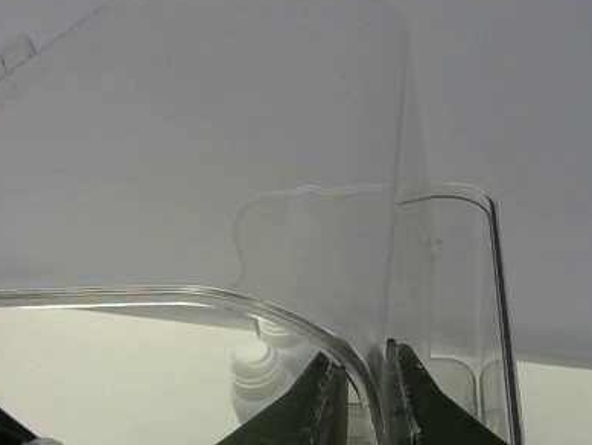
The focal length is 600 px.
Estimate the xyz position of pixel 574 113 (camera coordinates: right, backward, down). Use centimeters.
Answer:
(23.6, -49.2, -9.3)

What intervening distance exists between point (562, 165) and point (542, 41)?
115 mm

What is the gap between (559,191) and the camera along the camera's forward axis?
538 mm

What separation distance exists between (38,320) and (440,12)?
66.4 centimetres

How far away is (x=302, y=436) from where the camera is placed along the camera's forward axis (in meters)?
0.084

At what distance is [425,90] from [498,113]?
6.7cm

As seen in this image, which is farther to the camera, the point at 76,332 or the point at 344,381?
the point at 76,332

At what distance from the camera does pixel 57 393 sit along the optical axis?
2.385 ft

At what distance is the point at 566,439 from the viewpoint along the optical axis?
21.87 inches

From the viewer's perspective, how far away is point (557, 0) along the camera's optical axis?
0.448m

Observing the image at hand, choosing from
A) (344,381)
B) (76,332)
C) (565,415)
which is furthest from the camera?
(76,332)

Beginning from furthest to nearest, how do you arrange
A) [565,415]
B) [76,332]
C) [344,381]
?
1. [76,332]
2. [565,415]
3. [344,381]

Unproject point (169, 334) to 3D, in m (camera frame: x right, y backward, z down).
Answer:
(-0.160, -0.782, 0.144)

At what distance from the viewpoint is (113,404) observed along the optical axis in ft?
2.295

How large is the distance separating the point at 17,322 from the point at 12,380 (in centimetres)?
11.5

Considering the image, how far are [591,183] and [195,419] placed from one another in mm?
475

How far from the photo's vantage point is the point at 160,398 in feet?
2.276

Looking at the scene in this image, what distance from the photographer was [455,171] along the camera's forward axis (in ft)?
1.847

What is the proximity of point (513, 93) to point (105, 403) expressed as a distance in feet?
1.807

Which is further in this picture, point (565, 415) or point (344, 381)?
point (565, 415)

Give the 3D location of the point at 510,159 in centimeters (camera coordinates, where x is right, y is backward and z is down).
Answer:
(19.6, -53.6, -5.8)

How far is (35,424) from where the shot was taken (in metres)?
0.694
